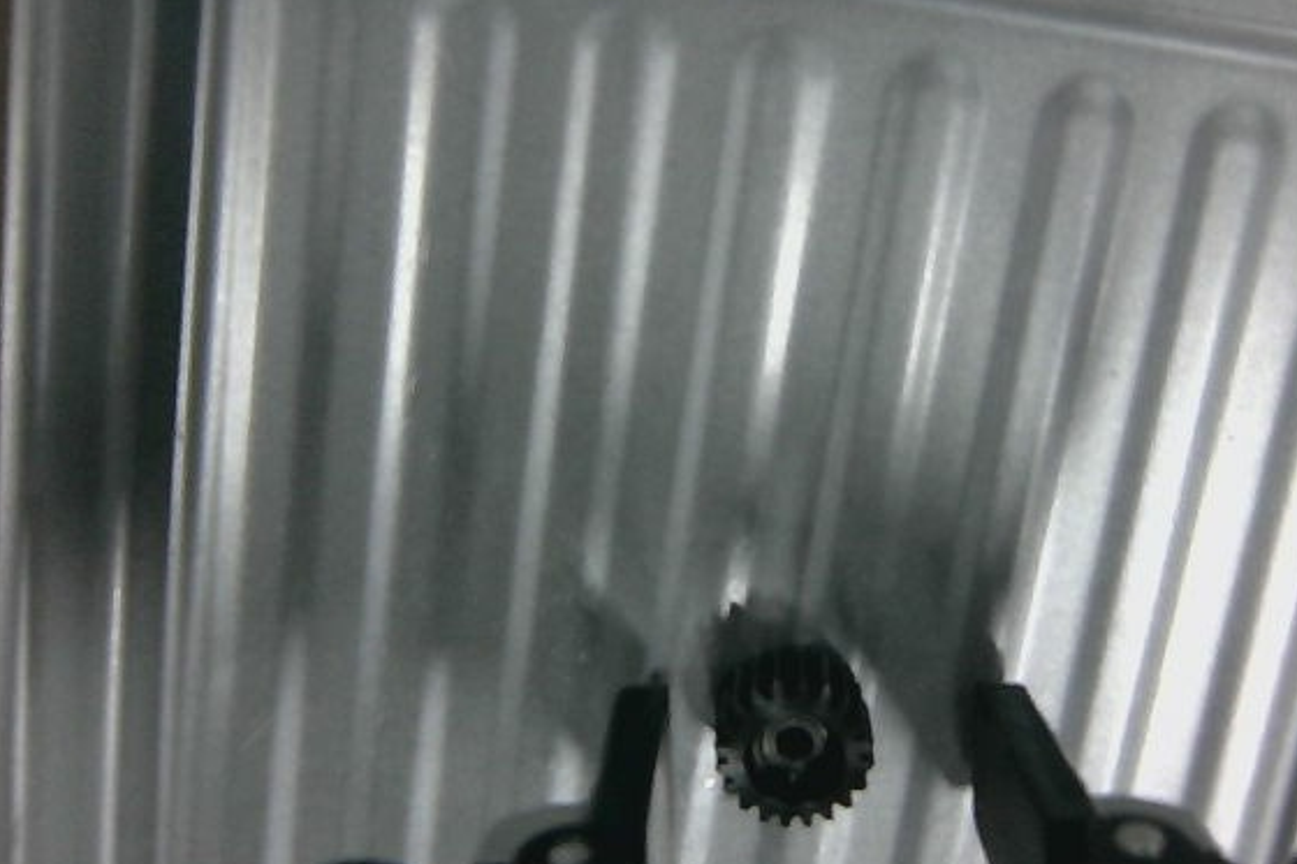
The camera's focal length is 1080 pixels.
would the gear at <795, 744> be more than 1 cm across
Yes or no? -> yes
